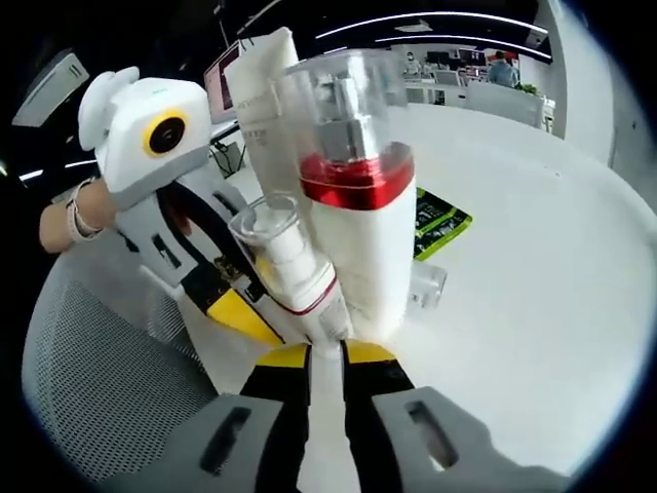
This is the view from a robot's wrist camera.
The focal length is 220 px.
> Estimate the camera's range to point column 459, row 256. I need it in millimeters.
181
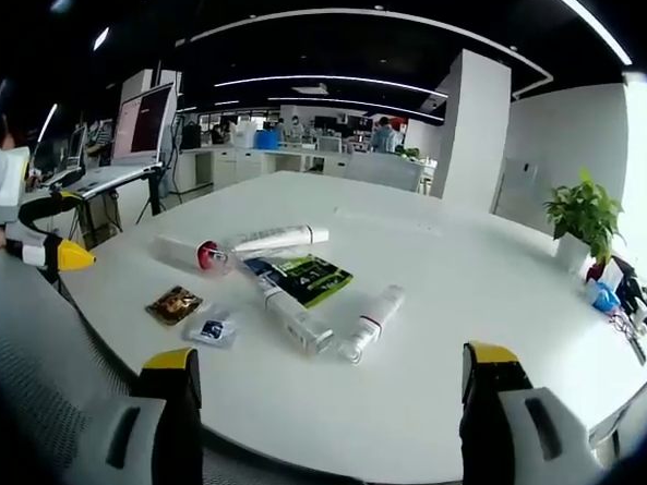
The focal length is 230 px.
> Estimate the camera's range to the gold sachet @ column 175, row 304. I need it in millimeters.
242
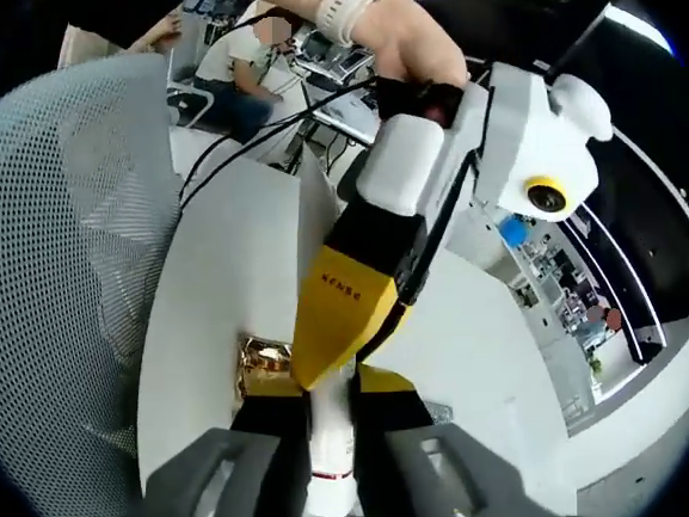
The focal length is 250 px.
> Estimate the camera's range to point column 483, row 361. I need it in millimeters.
406
